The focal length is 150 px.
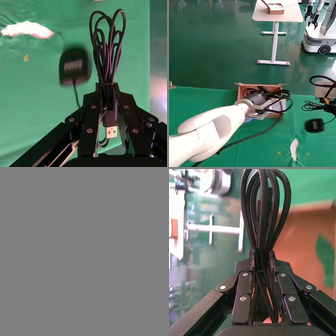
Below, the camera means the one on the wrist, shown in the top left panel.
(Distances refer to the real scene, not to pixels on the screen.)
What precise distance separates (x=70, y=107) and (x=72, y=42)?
0.17 metres

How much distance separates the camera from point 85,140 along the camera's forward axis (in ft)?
0.27

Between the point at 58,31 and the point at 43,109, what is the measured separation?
0.20 meters

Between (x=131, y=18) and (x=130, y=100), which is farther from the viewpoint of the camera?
(x=131, y=18)

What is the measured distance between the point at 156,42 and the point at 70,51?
0.27 metres

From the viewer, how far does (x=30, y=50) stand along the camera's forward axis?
13.74 inches

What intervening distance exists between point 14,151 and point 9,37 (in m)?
0.28

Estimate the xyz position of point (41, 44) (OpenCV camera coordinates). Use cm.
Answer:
(-9.4, -8.9, 35.2)

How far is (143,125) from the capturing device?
0.10 meters

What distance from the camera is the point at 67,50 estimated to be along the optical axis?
374 millimetres

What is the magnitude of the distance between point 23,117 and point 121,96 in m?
0.32

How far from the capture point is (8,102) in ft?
1.19

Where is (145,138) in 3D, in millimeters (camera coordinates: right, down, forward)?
(33, 30, 79)

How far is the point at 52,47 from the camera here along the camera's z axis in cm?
36.1

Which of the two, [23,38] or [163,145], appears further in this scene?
[23,38]

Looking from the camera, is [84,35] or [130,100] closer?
[130,100]

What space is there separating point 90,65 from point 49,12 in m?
0.15

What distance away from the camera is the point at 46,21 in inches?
13.51

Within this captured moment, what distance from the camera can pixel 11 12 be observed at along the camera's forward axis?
32.0 centimetres

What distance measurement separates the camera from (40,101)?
1.268 ft

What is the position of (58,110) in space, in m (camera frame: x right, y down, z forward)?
(-0.066, 0.072, 0.407)

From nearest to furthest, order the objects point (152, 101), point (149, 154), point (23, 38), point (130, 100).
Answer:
point (149, 154)
point (130, 100)
point (23, 38)
point (152, 101)

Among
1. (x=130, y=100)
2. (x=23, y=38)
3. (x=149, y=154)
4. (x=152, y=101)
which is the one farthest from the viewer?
(x=152, y=101)
